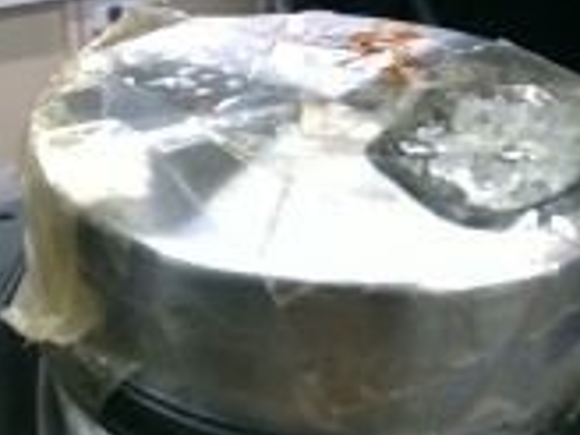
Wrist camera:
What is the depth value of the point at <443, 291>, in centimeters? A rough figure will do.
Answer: 5
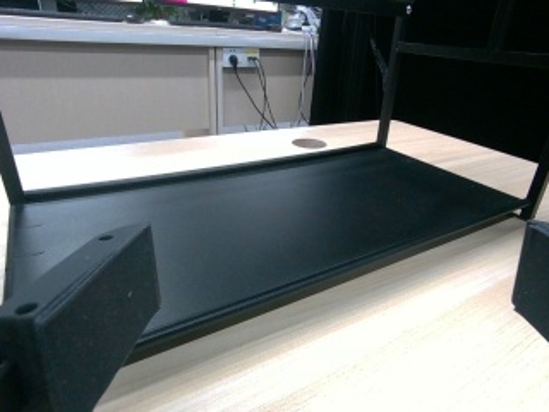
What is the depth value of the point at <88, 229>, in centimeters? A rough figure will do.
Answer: 26
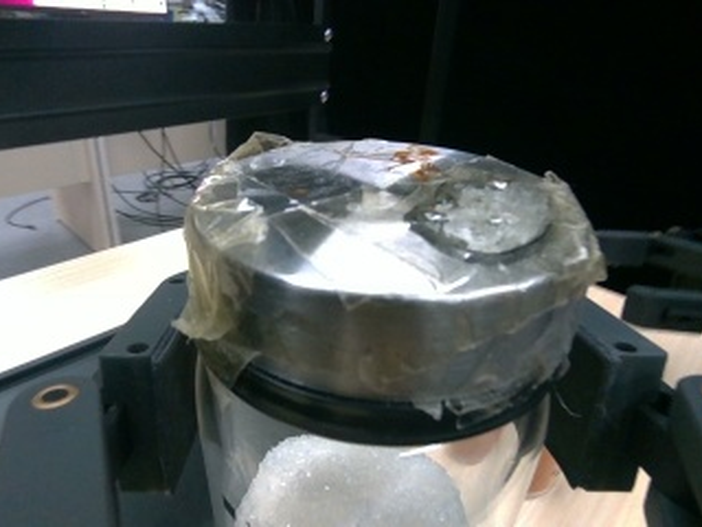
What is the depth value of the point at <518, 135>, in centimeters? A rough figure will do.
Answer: 96
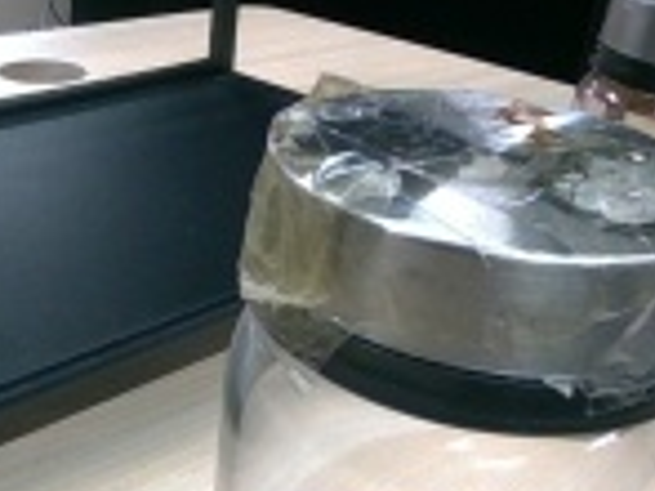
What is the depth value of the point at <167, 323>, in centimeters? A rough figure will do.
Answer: 25
